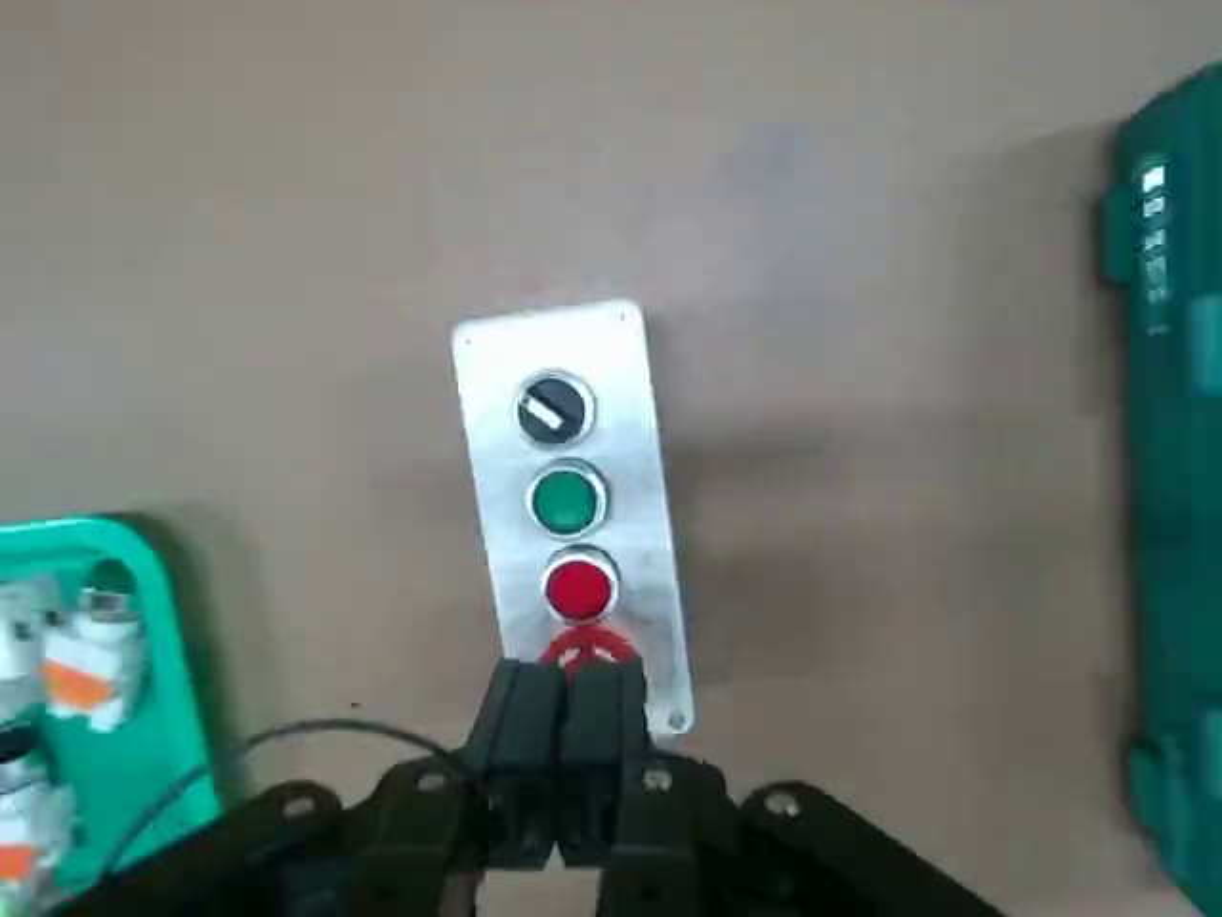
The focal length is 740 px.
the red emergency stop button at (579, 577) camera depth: 272 millimetres
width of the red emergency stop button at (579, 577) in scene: 27 millimetres
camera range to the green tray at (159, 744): 385 millimetres
